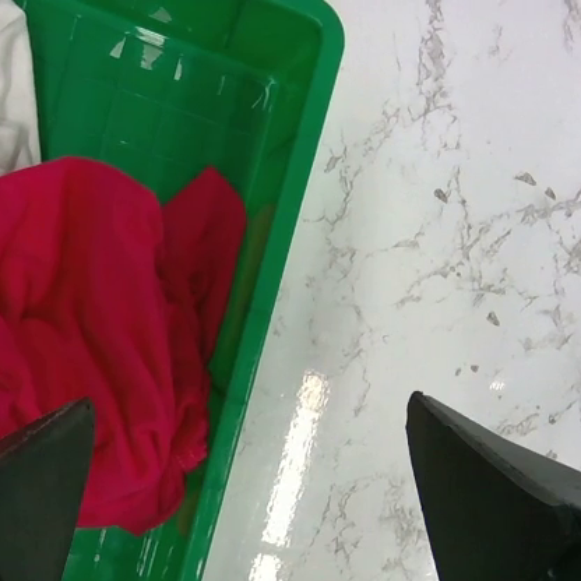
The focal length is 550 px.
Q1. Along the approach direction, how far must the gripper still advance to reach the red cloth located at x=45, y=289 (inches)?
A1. 3.5 in

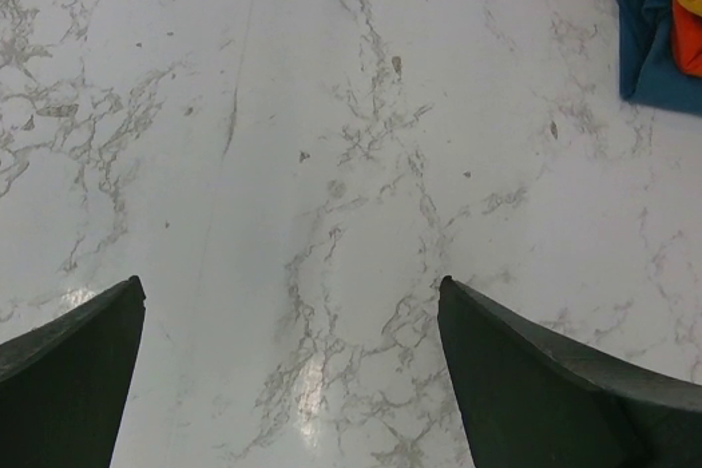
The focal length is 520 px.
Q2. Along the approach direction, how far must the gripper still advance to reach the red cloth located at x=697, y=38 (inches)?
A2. 10.0 in

